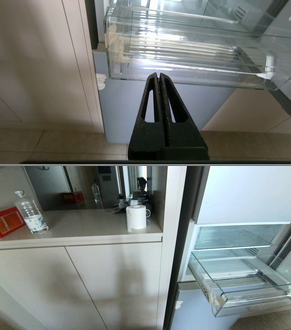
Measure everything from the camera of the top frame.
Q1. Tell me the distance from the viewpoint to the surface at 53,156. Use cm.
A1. 98.5 cm

